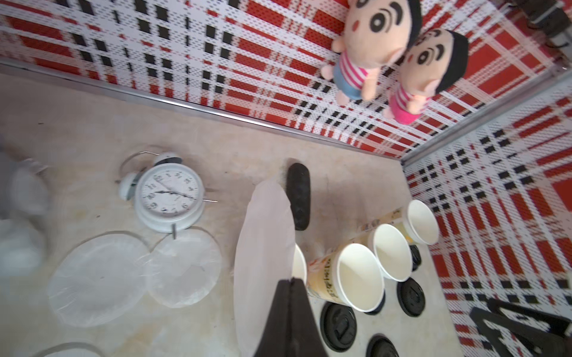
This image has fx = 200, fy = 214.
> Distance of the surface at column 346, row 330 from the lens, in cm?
Approximately 41.6 cm.
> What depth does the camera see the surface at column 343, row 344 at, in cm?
About 40.1 cm from the camera.
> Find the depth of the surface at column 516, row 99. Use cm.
Approximately 54.4 cm.
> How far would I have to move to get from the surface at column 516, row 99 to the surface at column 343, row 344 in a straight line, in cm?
Roughly 73.4 cm.
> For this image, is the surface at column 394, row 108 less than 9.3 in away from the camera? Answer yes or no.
No.
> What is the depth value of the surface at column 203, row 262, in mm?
About 371 mm from the camera.
